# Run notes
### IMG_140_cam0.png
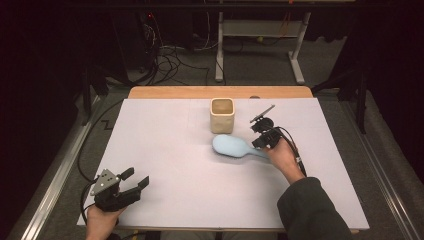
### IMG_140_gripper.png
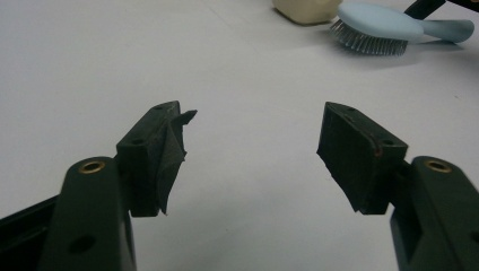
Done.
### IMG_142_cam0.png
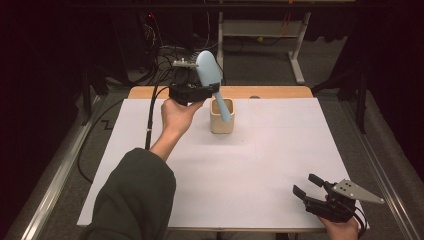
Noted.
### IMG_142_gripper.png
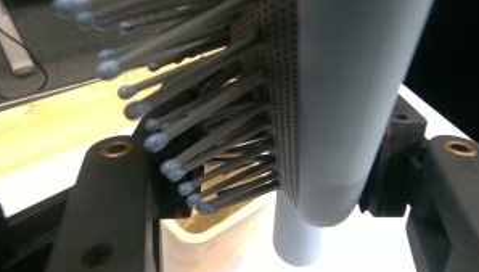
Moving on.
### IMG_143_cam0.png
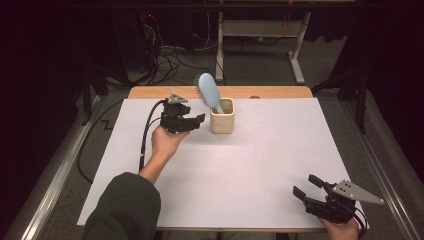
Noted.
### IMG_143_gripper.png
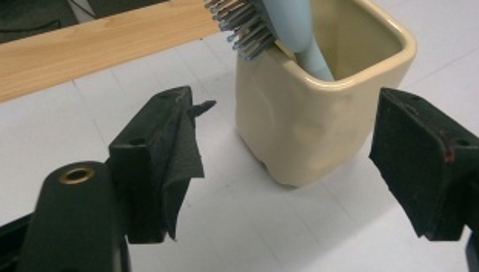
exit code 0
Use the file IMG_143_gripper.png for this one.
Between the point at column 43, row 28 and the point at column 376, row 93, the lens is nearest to the point at column 376, row 93.
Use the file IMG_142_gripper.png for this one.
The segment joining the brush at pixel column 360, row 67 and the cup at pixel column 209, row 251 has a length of 21.1 centimetres.
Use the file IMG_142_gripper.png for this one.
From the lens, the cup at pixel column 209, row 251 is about 24.0 centimetres away.
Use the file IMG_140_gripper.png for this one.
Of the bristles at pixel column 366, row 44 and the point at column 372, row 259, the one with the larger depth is the bristles at pixel column 366, row 44.
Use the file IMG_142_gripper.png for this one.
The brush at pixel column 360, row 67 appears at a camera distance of 5.2 centimetres.
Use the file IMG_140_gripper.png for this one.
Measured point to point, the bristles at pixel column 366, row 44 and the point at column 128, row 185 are 31.4 centimetres apart.
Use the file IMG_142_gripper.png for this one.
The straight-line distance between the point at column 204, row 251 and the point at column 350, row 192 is 17.2 centimetres.
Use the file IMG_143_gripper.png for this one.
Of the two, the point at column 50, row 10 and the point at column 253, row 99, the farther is the point at column 50, row 10.
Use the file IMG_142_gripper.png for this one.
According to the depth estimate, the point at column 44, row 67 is 129.4 centimetres from the camera.
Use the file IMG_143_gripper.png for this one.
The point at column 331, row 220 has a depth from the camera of 22.7 centimetres.
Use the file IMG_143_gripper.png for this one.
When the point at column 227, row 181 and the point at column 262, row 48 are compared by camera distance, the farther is the point at column 227, row 181.
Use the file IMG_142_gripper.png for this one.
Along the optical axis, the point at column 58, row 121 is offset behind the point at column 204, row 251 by 16.8 centimetres.
